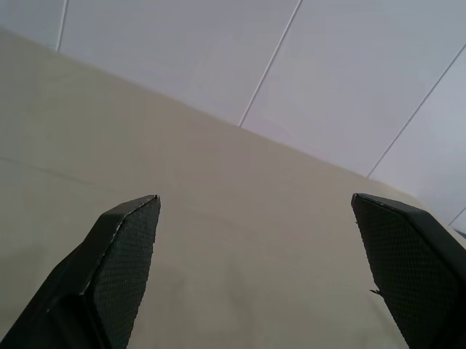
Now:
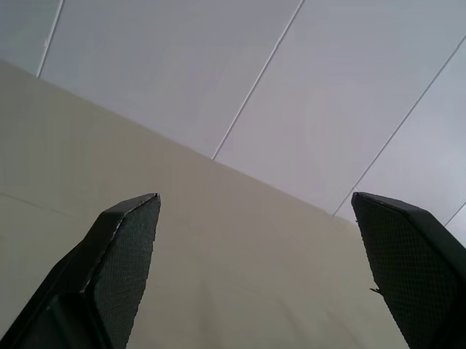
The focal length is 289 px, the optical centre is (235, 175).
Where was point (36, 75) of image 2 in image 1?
[54, 49]
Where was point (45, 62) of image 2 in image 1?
[61, 35]
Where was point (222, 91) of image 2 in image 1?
[245, 52]
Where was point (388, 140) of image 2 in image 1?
[428, 95]
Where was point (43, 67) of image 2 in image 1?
[60, 41]
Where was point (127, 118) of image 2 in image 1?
[149, 88]
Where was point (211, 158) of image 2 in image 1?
[237, 124]
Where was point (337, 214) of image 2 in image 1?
[371, 177]
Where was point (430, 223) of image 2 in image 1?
on the gripper
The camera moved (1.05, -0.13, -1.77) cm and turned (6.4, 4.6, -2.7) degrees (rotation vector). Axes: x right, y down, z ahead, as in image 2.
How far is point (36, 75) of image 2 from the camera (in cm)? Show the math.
Same point in image 1: (54, 49)
Lens distortion: too large to triangulate
Depth by eye ~ 54.2 cm
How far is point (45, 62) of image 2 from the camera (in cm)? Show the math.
Same point in image 1: (61, 35)
Lens distortion: small
With the camera's turn undone = (61, 35) rotated by (-6.4, -4.6, 2.7) degrees = (44, 59)
Shift in y = 59 - 62 = -3 px, too small to triangulate
Depth by eye ~ 53.5 cm
